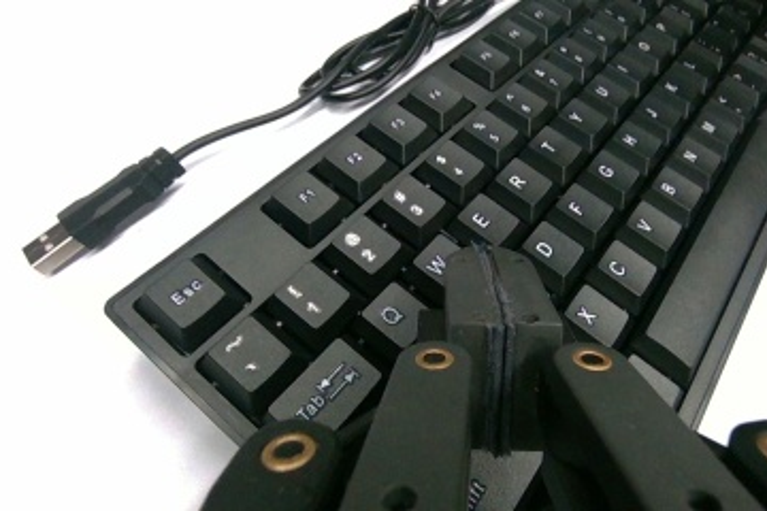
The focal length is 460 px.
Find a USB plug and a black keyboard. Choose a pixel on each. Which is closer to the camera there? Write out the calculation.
USB plug: pixel (92, 218), depth ≈ 12.9 cm
Black keyboard: pixel (597, 143), depth ≈ 15.6 cm
Comparison: 12.9 < 15.6
Answer: USB plug
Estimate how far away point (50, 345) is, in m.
0.118
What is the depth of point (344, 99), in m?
0.171
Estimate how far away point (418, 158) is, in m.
0.140
